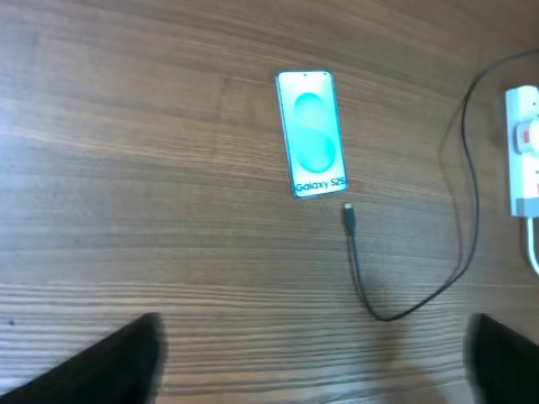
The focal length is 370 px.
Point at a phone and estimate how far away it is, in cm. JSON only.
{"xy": [310, 132], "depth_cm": 42.1}
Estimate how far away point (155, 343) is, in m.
0.09
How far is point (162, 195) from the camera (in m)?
0.36
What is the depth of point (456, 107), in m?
0.53
